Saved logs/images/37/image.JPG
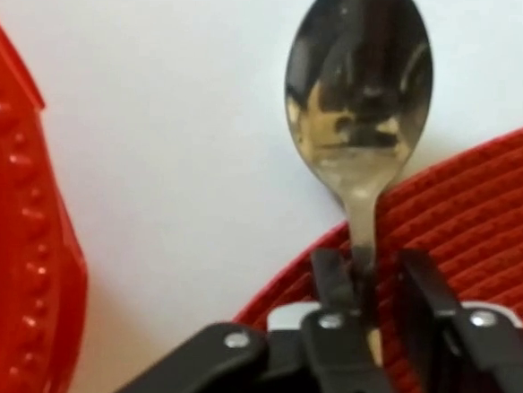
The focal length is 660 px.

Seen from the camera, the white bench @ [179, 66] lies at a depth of 0.173 m.
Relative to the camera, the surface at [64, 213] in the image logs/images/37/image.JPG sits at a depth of 0.130 m.
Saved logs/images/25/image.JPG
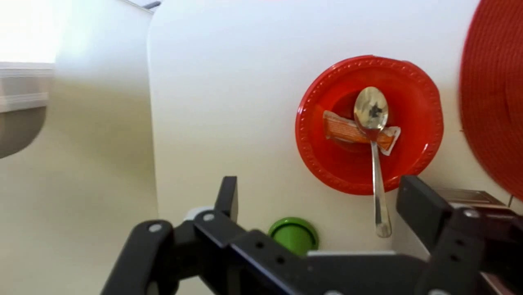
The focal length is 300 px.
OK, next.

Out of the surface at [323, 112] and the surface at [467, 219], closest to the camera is the surface at [467, 219].
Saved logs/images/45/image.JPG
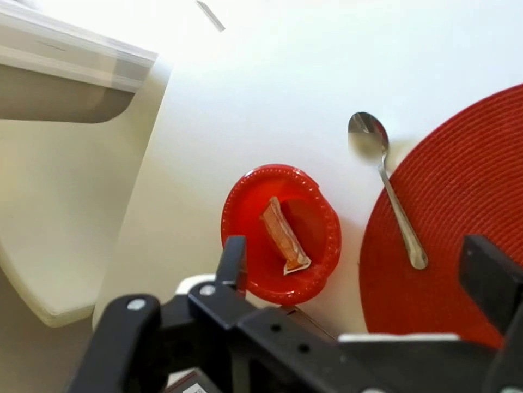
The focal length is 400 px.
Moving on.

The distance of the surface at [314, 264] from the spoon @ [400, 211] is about 0.110 m.
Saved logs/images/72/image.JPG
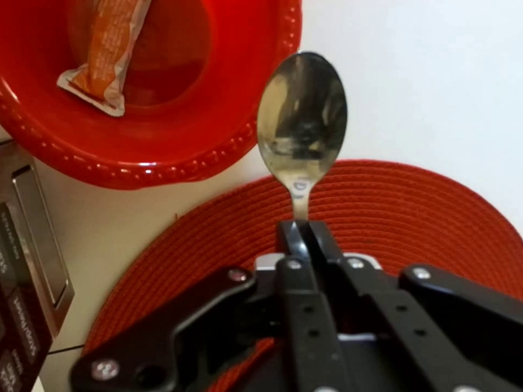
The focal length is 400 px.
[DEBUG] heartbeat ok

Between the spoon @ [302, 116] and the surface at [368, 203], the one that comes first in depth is the spoon @ [302, 116].
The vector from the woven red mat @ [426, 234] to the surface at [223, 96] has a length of 0.174 m.
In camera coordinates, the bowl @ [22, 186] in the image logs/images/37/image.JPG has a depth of 0.126 m.
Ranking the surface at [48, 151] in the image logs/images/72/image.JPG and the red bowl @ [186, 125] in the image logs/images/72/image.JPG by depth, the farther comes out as the red bowl @ [186, 125] in the image logs/images/72/image.JPG.
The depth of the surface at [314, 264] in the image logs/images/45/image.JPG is 0.433 m.
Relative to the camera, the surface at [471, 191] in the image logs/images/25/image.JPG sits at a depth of 0.329 m.
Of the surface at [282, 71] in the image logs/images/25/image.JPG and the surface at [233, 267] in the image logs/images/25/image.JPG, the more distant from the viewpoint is the surface at [282, 71] in the image logs/images/25/image.JPG.
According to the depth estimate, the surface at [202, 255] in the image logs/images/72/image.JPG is 0.251 m from the camera.
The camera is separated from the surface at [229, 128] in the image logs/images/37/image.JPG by 0.174 m.
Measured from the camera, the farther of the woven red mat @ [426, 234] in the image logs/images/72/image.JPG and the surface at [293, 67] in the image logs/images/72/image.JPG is the woven red mat @ [426, 234] in the image logs/images/72/image.JPG.
